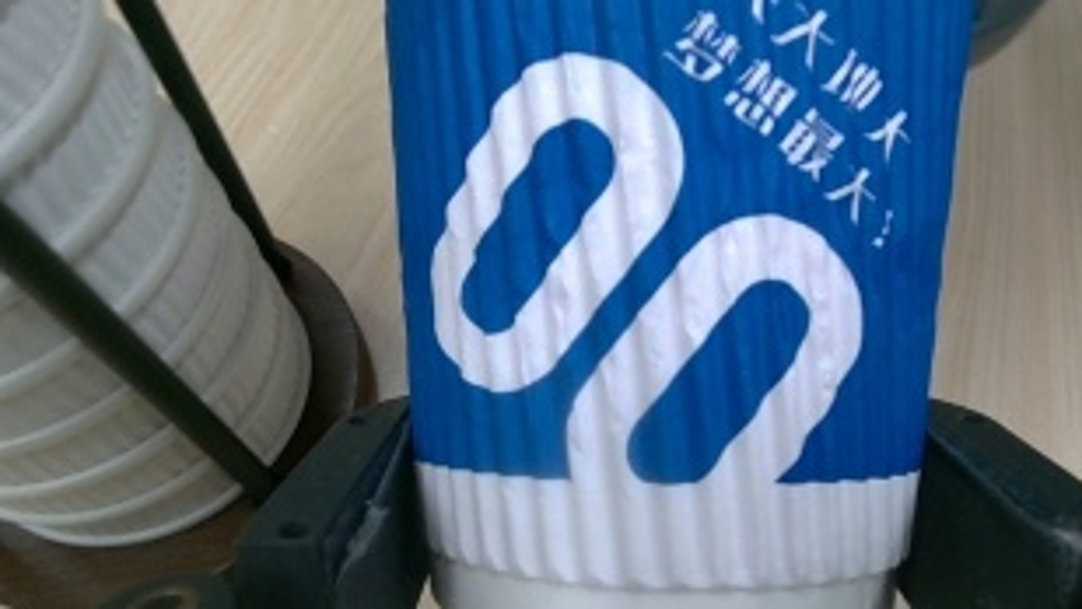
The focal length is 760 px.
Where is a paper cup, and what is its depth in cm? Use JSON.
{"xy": [674, 180], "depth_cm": 5.8}
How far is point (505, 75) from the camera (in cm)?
6.0
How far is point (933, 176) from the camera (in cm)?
6.4
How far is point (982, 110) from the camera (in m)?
0.254
